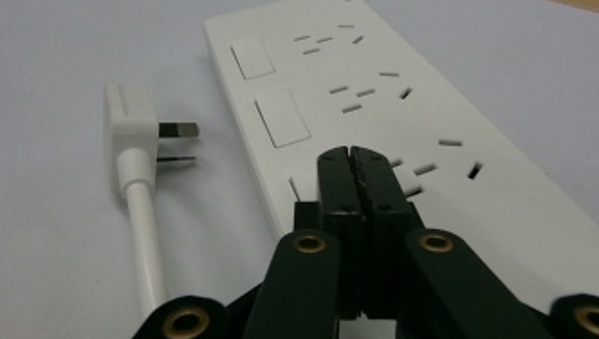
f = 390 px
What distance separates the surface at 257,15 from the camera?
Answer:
The depth of the surface at 257,15 is 20.4 centimetres.
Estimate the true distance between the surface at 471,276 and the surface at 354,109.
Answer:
The distance from the surface at 471,276 to the surface at 354,109 is 9.7 centimetres.
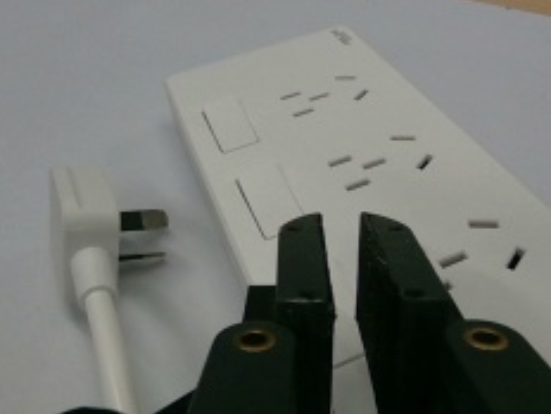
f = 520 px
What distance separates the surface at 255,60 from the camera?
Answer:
The depth of the surface at 255,60 is 22.0 centimetres.
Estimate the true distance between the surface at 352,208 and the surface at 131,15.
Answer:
The distance from the surface at 352,208 to the surface at 131,15 is 24.6 centimetres.
